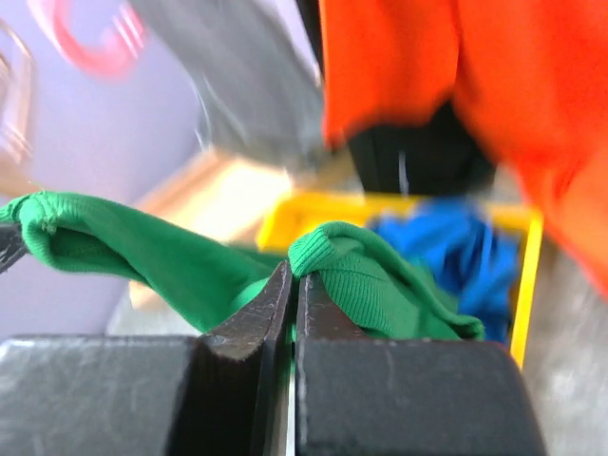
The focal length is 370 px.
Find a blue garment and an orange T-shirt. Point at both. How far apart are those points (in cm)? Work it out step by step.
Blue garment: pixel (471, 260), depth ≈ 40.3 cm
Orange T-shirt: pixel (520, 66), depth ≈ 35.0 cm
Difference across the image ≈ 19.1 cm
Depth difference = 40.3 - 35.0 = 5.3 cm
Distance = sqrt(difference across the image^2 + depth difference^2) = sqrt(19.1^2 + 5.3^2) = 19.8 cm
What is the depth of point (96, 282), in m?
0.760
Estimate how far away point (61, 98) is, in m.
0.684
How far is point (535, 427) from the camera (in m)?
0.030
